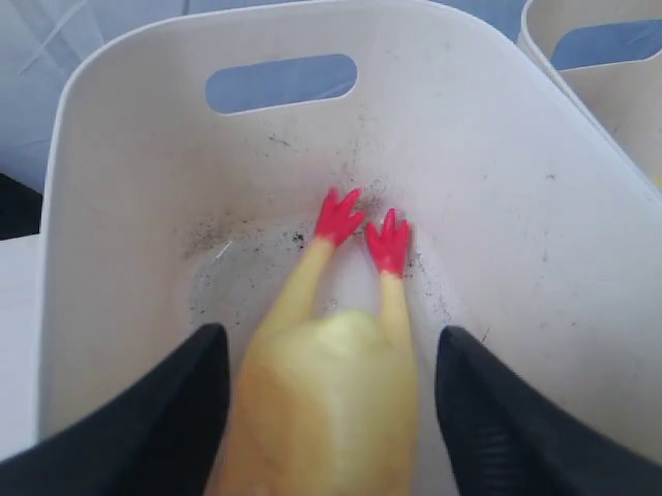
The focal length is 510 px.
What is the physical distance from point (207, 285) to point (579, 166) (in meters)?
0.205

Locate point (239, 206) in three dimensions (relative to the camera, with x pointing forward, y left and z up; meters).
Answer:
(0.302, 0.054, 0.011)

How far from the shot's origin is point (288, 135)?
27.4cm

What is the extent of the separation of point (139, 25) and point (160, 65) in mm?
192

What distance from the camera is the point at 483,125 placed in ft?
0.769

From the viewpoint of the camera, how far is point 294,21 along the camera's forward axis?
22.9 centimetres

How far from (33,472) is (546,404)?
74 millimetres

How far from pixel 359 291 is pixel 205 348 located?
0.205m

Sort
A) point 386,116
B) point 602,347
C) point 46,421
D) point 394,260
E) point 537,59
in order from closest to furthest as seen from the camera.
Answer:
point 46,421
point 602,347
point 537,59
point 386,116
point 394,260

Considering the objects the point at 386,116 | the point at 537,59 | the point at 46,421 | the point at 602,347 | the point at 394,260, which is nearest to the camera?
the point at 46,421

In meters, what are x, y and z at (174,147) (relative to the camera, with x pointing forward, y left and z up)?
(0.240, 0.073, 0.036)

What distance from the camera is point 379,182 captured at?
316 millimetres

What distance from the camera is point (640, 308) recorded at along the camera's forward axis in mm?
172

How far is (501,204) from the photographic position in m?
0.236

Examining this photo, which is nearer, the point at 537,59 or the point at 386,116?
the point at 537,59

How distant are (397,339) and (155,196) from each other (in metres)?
0.140

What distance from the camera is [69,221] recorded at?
15.4 centimetres

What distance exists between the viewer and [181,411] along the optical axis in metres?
0.086

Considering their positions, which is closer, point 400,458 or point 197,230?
point 400,458

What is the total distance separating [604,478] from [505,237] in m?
0.185

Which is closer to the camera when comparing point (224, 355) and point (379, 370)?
point (224, 355)

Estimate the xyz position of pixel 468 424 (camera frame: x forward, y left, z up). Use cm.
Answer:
(9.6, -2.6, -3.7)

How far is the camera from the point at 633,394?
0.588 ft
